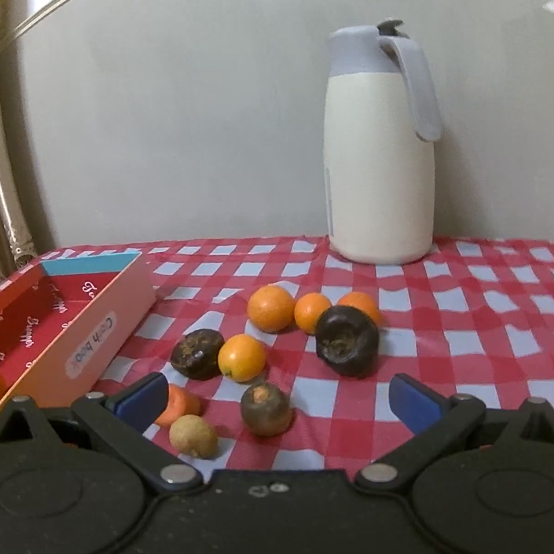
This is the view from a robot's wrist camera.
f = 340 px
Would a photo of the dark brown fruit at column 195, row 353 taken from the same distance as one of the white thermos jug at column 383, row 127 show it larger?
No.
If a lid made to fit the dark brown fruit at column 195, row 353 were put over the white thermos jug at column 383, row 127, would it be too small?
Yes.
Would the box at column 68, row 330 be cut away before the middle if you cropped the photo bit by bit from its right side?
No.
If a plate must go to the right of both the white thermos jug at column 383, row 127 and the orange at column 271, row 303 in the image, which one must it go beside, the orange at column 271, row 303 or the white thermos jug at column 383, row 127?
The white thermos jug.
Which sits closer to the frame's left border: the white thermos jug at column 383, row 127 or the orange at column 271, row 303?
The orange.
Suppose the box at column 68, row 330 gets nudged to the right in the picture; would it end up more centred?
Yes.
